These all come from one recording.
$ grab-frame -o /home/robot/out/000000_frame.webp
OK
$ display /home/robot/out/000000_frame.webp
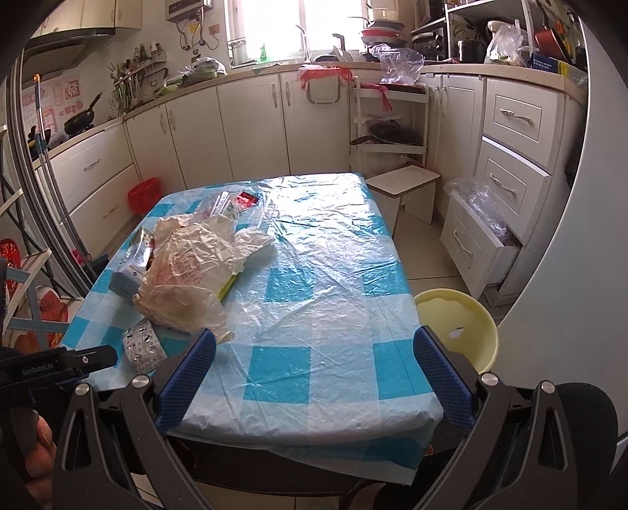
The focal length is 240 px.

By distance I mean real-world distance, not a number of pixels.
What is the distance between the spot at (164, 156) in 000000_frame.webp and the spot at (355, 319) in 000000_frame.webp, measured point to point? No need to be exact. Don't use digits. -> one hundred sixty-two centimetres
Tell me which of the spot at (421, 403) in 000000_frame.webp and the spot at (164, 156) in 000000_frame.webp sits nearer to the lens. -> the spot at (421, 403) in 000000_frame.webp
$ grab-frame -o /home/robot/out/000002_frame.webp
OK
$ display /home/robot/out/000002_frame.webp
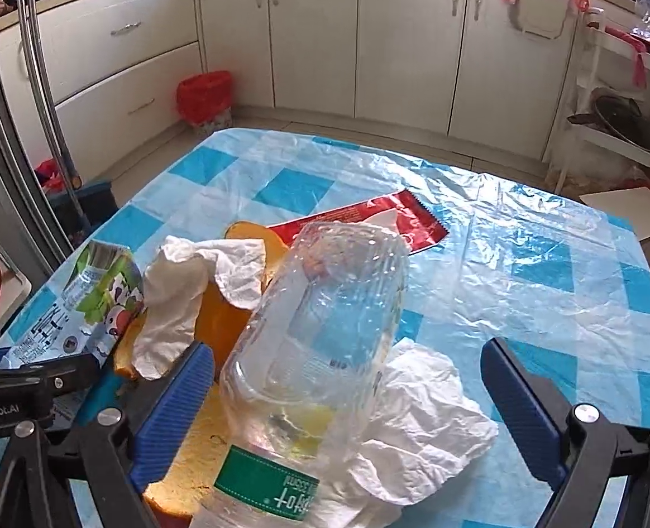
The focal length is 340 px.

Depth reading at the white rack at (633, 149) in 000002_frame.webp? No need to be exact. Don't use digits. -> sixty-three centimetres
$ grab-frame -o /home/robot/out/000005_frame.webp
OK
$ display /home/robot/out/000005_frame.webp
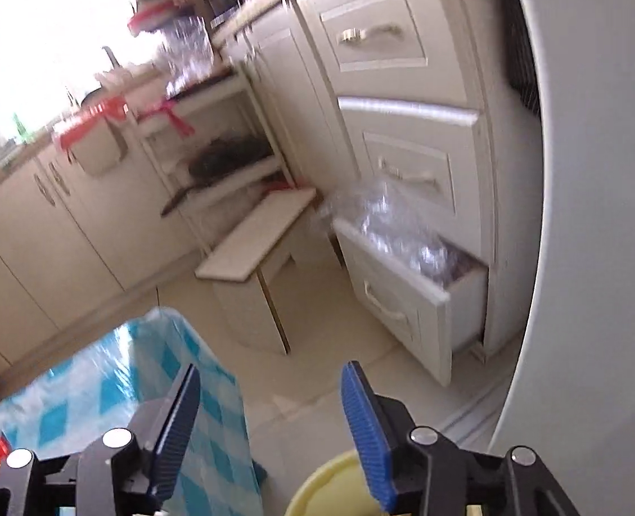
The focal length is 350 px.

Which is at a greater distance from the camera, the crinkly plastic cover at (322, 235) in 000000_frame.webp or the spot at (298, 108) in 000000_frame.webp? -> the spot at (298, 108) in 000000_frame.webp
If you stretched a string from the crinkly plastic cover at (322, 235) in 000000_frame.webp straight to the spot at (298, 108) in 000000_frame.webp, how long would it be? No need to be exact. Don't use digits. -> one hundred eight centimetres
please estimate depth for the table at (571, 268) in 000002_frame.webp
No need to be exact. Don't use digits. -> twenty-two centimetres
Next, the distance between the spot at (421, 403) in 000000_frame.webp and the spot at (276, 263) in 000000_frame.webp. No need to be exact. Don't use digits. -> twenty-six centimetres
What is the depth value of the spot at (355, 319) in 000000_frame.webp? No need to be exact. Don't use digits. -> twenty-seven centimetres
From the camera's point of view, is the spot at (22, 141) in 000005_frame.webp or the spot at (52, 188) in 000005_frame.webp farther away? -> the spot at (22, 141) in 000005_frame.webp
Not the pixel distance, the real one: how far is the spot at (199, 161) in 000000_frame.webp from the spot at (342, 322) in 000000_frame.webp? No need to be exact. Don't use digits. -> one hundred forty-seven centimetres
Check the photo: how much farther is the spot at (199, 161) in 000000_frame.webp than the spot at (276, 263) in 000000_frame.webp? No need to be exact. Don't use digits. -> ninety-six centimetres
